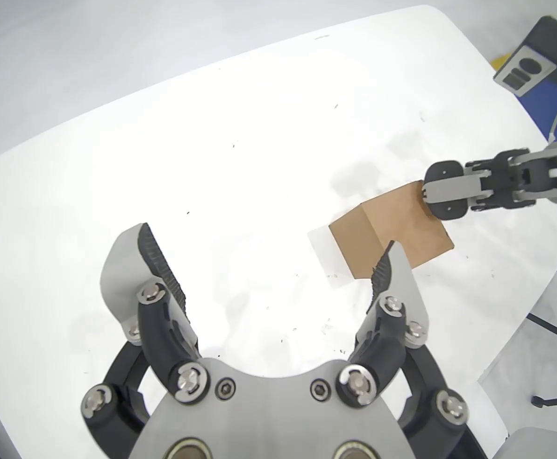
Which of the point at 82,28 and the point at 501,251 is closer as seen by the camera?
the point at 501,251

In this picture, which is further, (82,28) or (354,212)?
(82,28)

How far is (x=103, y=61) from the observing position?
1.015 metres

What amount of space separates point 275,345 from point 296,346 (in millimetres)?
25

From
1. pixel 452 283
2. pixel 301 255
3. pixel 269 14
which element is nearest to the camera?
pixel 301 255

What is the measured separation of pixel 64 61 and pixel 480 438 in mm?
2244

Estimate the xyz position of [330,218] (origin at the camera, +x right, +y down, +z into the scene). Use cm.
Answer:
(7.0, -1.5, 30.4)

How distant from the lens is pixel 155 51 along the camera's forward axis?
1.088 metres

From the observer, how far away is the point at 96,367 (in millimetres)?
212

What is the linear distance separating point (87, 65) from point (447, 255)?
1.596m

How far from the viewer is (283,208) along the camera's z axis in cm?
29.5

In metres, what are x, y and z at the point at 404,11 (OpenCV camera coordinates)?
(0.266, -0.460, 0.444)

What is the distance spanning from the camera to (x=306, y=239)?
0.954ft

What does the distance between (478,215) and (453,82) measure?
0.885ft

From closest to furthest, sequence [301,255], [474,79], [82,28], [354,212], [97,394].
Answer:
[97,394] < [354,212] < [301,255] < [474,79] < [82,28]

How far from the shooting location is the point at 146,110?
0.942 feet

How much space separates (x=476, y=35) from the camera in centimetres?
177.0

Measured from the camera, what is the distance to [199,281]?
0.254 meters

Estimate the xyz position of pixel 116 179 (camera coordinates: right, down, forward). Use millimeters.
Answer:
(-196, -60, 258)

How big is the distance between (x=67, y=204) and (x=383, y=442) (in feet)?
1.096

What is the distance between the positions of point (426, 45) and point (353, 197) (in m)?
0.394

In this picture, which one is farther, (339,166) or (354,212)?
(339,166)

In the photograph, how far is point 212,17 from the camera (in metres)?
1.203
